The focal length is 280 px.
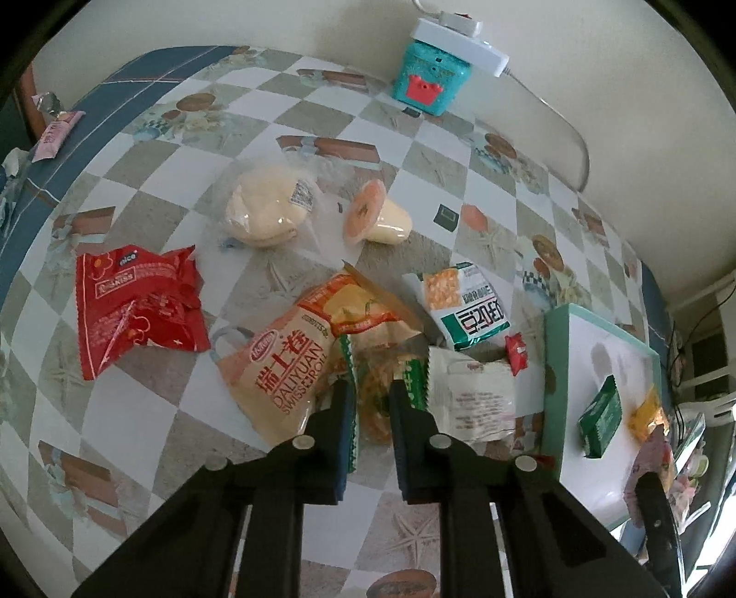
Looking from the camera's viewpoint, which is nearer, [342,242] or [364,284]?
[364,284]

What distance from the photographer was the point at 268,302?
0.169m

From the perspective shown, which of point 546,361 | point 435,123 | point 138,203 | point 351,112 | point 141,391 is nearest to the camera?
point 141,391

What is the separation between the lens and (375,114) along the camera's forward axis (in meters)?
0.259

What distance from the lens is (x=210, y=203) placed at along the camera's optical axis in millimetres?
177

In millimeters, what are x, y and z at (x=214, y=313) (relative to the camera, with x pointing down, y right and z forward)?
(-2, -94, 157)

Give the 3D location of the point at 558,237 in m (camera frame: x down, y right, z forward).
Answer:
(-0.097, 0.233, 0.277)

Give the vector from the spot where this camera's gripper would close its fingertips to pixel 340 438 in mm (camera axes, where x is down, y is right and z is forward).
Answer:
(4, -8, -47)

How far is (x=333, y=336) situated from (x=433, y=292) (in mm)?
71

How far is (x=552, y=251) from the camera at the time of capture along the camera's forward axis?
26.3cm

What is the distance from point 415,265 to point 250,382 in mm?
139

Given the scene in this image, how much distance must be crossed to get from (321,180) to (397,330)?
14.4 cm

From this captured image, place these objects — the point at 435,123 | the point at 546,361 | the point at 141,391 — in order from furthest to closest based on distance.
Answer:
1. the point at 435,123
2. the point at 546,361
3. the point at 141,391

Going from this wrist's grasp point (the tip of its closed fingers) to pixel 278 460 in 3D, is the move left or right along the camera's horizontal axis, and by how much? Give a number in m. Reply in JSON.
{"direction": "left", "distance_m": 0.025}

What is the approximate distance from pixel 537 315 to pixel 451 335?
124 mm

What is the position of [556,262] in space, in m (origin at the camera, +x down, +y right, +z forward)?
(-0.060, 0.212, 0.260)

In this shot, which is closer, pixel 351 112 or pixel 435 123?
pixel 351 112

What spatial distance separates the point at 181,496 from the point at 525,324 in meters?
0.254

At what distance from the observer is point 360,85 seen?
277 mm

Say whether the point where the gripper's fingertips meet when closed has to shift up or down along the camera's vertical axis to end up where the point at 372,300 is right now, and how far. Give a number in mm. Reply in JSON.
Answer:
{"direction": "up", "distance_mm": 43}

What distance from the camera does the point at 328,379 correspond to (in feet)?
0.411

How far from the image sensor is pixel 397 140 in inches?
9.81

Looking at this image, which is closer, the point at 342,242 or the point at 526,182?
the point at 342,242

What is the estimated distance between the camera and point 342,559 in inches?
5.04

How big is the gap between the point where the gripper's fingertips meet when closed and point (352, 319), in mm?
35

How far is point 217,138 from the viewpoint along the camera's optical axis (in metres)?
0.197

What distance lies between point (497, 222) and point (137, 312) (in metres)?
0.301
